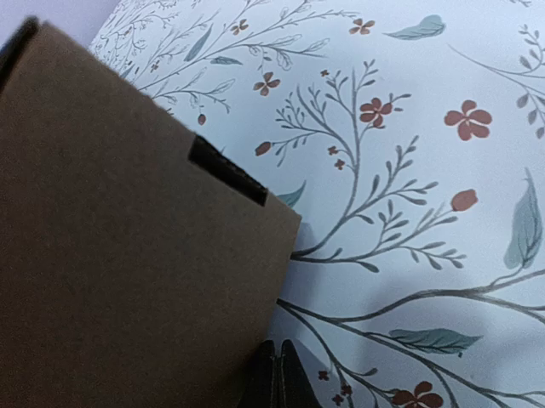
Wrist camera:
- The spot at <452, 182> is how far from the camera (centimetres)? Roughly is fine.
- about 8 centimetres
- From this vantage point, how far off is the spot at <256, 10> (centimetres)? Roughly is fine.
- about 16 centimetres
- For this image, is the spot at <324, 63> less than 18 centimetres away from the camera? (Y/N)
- Y
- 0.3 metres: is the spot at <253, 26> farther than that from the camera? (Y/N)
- N
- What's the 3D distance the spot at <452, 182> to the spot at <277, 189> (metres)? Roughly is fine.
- about 0.07 metres
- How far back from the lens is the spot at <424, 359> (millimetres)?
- about 73 millimetres
